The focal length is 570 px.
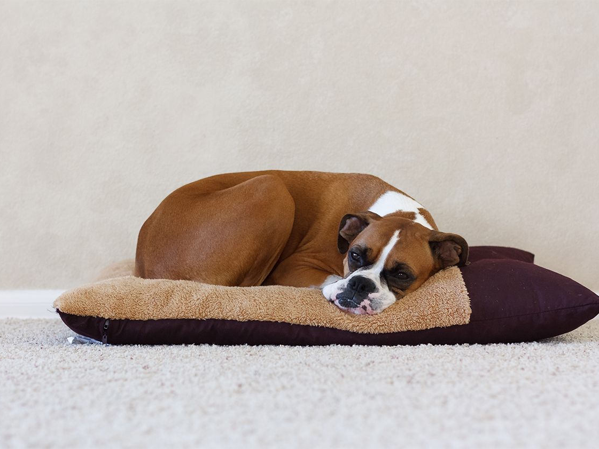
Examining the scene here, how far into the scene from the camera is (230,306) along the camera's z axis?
2302 mm

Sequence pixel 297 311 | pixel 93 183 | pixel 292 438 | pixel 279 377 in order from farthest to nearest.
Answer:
pixel 93 183 → pixel 297 311 → pixel 279 377 → pixel 292 438

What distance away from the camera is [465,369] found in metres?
1.81

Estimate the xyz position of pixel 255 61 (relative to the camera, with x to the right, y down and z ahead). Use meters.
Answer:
(-0.28, -1.03, 3.59)

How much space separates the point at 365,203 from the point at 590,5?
2061 millimetres

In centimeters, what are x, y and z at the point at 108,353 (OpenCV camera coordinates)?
(-71, 48, 212)

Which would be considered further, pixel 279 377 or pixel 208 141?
pixel 208 141

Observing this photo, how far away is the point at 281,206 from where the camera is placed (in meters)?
2.87

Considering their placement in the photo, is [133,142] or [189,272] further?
[133,142]

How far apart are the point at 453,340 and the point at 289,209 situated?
1.05 metres

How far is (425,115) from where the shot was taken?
144 inches

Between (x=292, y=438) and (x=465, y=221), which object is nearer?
(x=292, y=438)

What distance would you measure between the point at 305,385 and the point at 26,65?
2909 mm

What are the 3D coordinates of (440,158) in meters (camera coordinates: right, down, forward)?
(0.90, -0.42, 3.66)

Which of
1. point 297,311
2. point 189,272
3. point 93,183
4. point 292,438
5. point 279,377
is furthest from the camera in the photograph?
point 93,183

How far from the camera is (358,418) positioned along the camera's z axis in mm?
1369

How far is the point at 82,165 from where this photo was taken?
3547 millimetres

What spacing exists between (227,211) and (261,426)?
1.56 metres

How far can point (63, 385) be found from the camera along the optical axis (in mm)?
1660

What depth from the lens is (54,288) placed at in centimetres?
360

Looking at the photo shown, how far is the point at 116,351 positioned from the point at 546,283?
1768 mm

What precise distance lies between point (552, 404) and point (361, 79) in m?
2.57

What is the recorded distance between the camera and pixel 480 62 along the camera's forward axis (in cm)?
365
